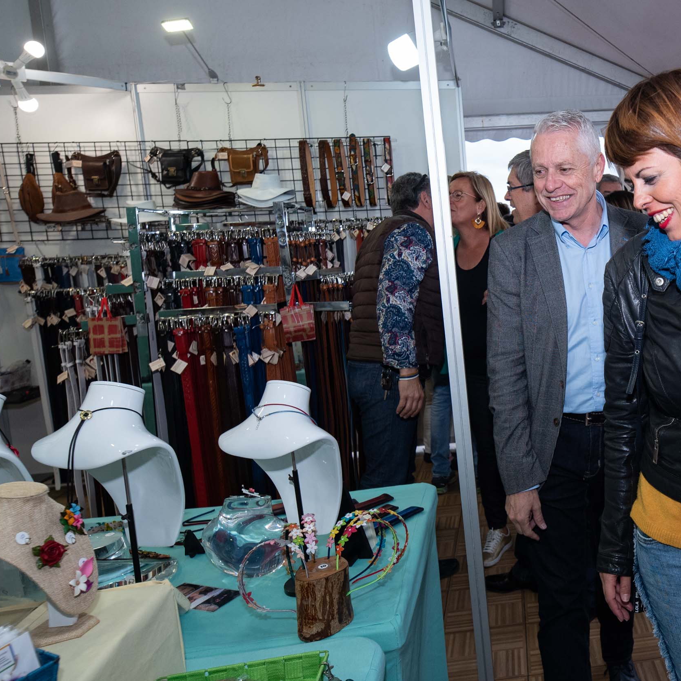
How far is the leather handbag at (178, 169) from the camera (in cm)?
421.5
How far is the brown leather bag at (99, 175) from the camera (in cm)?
425.4
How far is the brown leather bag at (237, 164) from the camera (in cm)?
424.2
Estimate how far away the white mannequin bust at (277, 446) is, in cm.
149.3
